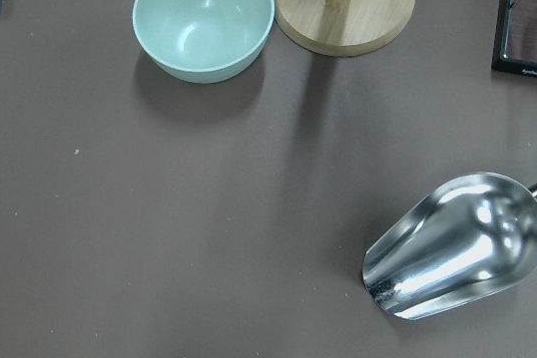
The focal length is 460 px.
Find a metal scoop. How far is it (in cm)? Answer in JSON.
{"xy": [471, 239], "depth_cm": 38.5}
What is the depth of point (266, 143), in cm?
45.5
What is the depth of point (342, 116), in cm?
45.8
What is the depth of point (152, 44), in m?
0.462
